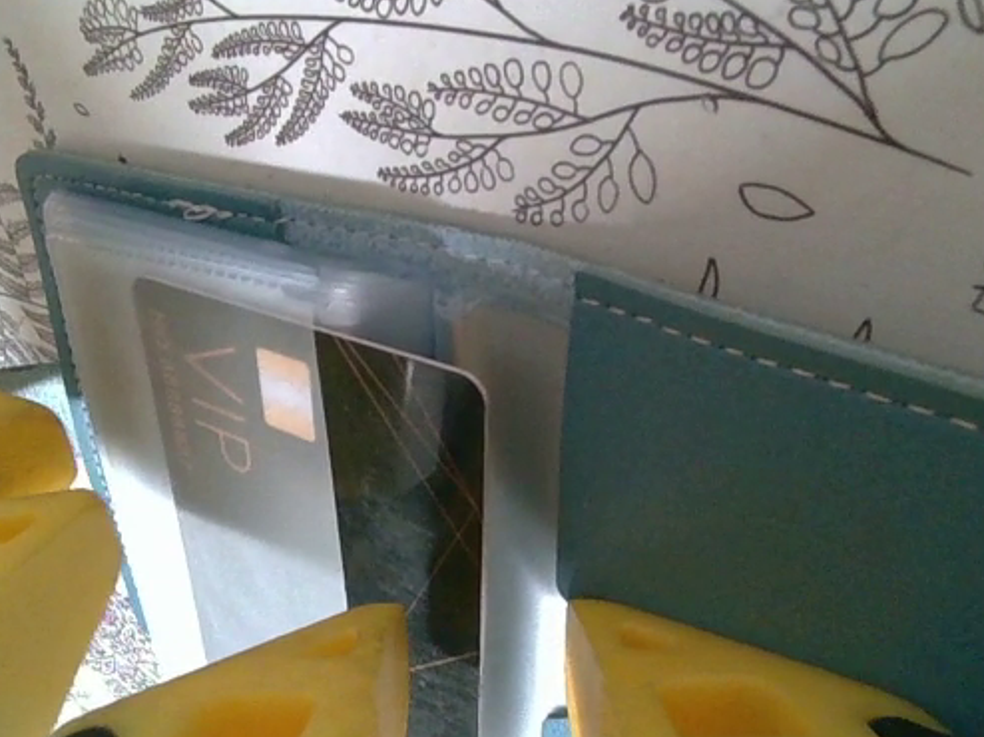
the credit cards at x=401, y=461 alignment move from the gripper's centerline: Left by 1 cm and up by 2 cm.
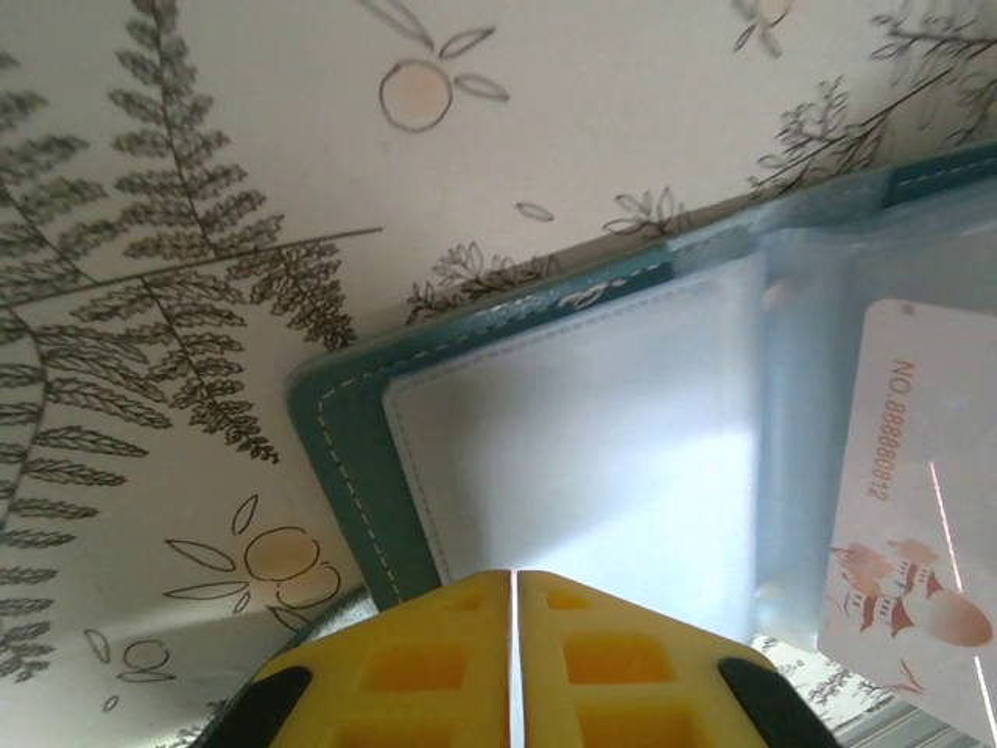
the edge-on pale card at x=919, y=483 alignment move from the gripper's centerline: Right by 7 cm and up by 1 cm.
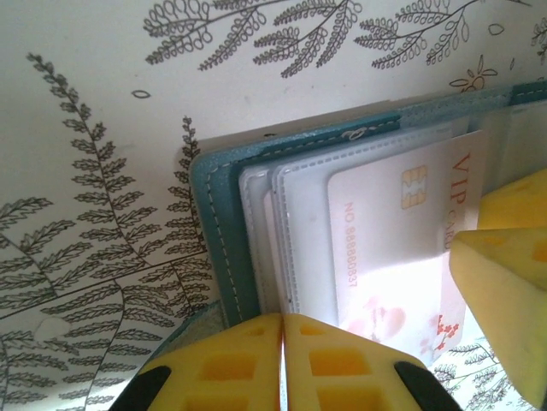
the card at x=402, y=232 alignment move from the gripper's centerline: Right by 3 cm and up by 2 cm.
